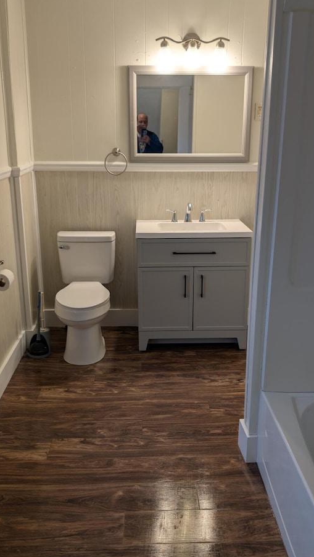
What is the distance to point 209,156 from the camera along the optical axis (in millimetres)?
3674

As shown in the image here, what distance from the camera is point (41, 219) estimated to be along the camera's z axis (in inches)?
149

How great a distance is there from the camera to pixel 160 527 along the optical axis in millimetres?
2006

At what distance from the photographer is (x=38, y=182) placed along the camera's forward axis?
12.2ft

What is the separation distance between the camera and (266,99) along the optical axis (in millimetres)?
2028

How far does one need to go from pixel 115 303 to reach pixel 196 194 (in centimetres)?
102

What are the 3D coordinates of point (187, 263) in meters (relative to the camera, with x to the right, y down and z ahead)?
(0.20, -0.10, 3.42)

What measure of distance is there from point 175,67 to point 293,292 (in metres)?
2.07

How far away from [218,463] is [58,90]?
8.49 feet

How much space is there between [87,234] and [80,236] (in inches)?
2.7

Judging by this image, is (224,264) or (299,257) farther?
(224,264)

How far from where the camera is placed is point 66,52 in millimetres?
3479

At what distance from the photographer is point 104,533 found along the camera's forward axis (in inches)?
77.8

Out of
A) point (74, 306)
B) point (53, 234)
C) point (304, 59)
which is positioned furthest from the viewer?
point (53, 234)

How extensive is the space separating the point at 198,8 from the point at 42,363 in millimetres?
2532

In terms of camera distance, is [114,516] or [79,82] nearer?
[114,516]

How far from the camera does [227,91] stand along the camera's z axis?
3.59 metres

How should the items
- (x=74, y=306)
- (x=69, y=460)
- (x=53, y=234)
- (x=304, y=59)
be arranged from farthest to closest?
1. (x=53, y=234)
2. (x=74, y=306)
3. (x=69, y=460)
4. (x=304, y=59)

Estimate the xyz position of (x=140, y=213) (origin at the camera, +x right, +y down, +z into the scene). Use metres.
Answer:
(-0.12, -0.47, 3.79)

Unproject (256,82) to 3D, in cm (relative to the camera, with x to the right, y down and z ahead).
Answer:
(68, -134, 360)

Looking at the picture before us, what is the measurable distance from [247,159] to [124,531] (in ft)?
8.57

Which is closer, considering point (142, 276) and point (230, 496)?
point (230, 496)

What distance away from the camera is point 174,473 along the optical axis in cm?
231
